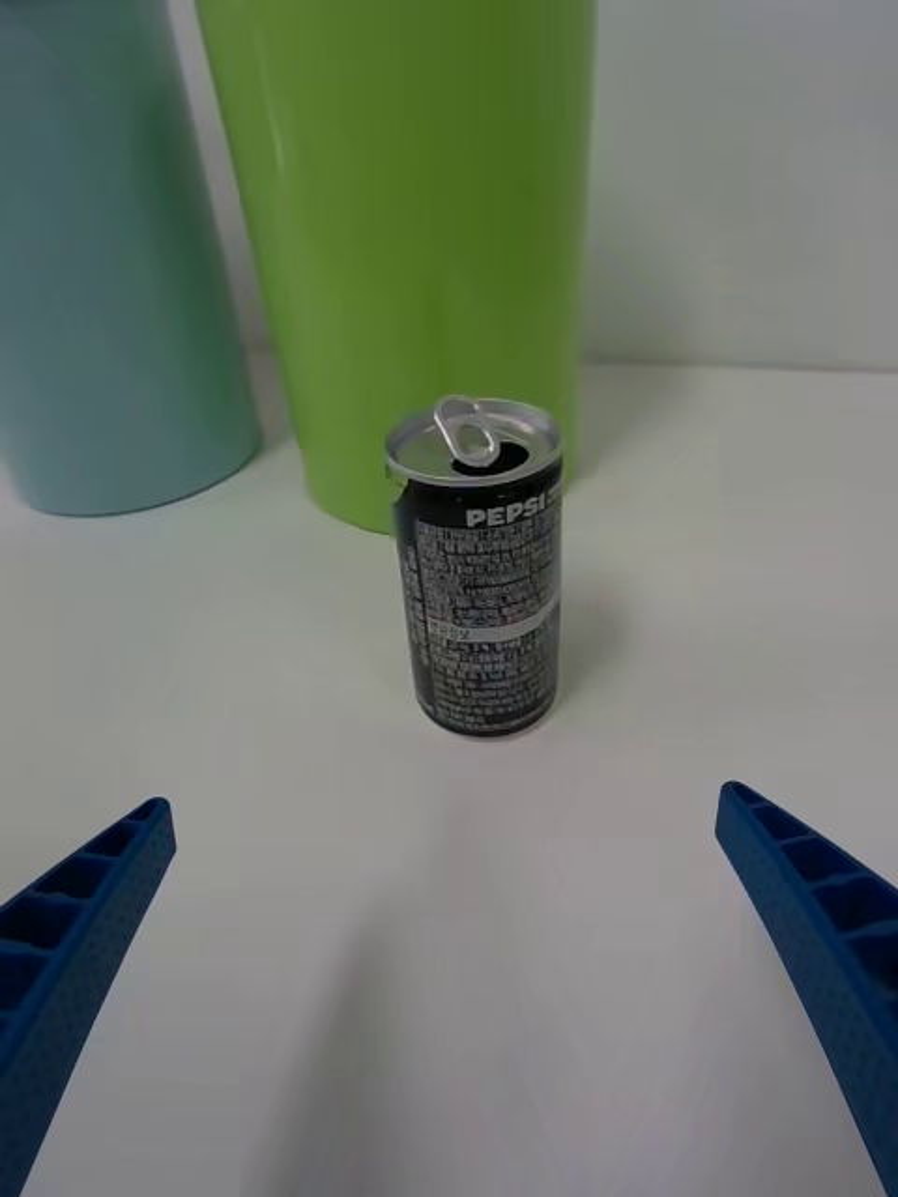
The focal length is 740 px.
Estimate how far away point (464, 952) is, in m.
0.196
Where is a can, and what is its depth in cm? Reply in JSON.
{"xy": [476, 509], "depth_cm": 19.7}
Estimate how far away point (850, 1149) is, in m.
0.156
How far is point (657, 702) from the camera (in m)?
0.262
